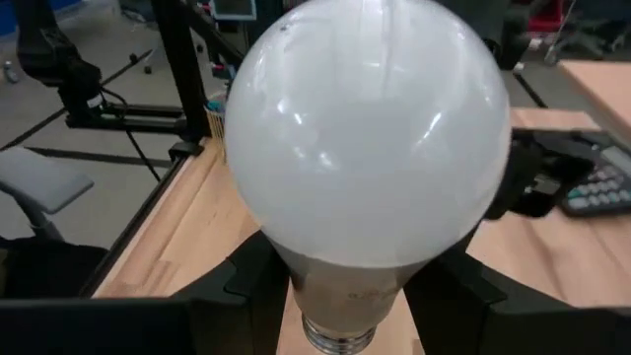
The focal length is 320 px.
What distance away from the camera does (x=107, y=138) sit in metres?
1.999

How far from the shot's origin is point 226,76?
243.0cm

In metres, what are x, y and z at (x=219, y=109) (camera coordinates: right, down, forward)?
(-0.147, -0.104, 0.480)

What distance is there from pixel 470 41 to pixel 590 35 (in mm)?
3905

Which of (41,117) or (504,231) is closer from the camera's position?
(504,231)

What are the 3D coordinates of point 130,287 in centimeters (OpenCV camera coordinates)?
(-21.9, 12.7, 37.1)

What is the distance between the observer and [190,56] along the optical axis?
1.642 feet

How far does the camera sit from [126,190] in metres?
1.653

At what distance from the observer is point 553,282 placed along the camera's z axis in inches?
14.48

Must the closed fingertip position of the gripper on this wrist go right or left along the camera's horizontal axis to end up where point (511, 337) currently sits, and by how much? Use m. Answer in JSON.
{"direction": "right", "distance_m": 0.021}

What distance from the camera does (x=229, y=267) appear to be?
2.75 inches

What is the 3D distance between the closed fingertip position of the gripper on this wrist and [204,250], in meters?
0.346

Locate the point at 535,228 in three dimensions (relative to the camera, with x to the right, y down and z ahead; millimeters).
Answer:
(297, 67, 428)

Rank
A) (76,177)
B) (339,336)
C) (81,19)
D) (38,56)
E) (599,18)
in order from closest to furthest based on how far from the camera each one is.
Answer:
(339,336) < (38,56) < (76,177) < (599,18) < (81,19)

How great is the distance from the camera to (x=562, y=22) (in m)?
2.606

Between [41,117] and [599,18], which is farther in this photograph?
[599,18]

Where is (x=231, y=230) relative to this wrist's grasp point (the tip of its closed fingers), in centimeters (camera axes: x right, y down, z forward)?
(-12.8, 5.1, 32.5)

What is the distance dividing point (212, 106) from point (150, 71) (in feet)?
9.102

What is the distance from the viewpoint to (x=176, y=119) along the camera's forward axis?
61.7 centimetres

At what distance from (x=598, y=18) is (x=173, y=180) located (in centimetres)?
372.8

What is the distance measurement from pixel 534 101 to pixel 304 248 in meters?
2.788

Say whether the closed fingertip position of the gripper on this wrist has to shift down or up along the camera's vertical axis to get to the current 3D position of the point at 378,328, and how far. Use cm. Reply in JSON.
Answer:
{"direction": "down", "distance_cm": 13.7}

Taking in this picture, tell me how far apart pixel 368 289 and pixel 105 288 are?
0.411m

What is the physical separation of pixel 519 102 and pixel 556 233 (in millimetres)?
2254

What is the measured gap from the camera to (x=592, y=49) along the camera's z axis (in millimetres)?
2756

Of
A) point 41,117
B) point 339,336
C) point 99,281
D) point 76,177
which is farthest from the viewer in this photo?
point 41,117

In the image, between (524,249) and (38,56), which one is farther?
(38,56)
